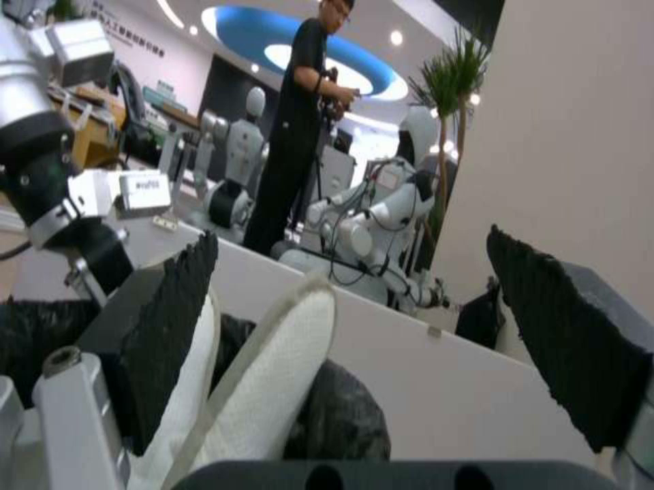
1. Camera distance of the point at 180,145? [feet]
8.8
2. How far does the point at 637,258 lie from the point of view of this shot? [feet]
4.1
3. Estimate depth: the point at 413,136. [feet]
5.8
4. Along the camera's viewing axis, how much farther is the point at 464,266 than the point at 508,341? [feet]
1.3
5. Distance of the point at 471,250 from camera < 4.4 feet? (yes/no)
No
6. What's the z-distance of the point at 446,237 from the camera? [feet]
7.3
